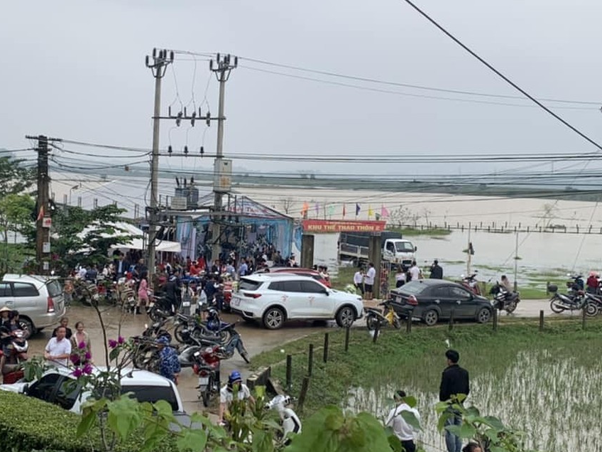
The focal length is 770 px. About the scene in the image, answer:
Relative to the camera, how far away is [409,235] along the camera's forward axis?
70.1 meters

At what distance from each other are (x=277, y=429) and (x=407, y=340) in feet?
52.6

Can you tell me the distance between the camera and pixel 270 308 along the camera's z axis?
1947 centimetres

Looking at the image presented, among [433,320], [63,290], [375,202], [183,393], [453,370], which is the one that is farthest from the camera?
[375,202]

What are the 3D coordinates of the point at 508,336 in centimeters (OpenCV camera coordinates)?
(552, 294, 2083)

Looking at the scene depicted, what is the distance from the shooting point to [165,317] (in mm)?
17571

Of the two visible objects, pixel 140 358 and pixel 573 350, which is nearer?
pixel 140 358

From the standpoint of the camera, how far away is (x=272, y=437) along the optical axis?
11.4 ft

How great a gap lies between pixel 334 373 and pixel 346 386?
0.62 meters

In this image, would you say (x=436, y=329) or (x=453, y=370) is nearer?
(x=453, y=370)

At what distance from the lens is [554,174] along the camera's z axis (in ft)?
98.1

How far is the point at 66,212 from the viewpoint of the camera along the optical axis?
25264 millimetres

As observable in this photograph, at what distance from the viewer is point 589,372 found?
1736 cm

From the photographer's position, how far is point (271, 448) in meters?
3.30

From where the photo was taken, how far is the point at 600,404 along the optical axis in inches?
578

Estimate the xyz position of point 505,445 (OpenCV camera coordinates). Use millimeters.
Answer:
(960, 1031, 3688)

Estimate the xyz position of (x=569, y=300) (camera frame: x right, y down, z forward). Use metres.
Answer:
(8.21, 2.27, 24.00)

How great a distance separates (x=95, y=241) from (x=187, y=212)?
14.4 ft

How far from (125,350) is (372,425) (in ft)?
15.5

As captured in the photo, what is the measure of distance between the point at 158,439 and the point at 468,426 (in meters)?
1.46

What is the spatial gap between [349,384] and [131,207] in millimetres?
24802

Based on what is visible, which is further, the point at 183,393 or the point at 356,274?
the point at 356,274

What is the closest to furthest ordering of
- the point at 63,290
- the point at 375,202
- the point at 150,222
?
the point at 63,290
the point at 150,222
the point at 375,202
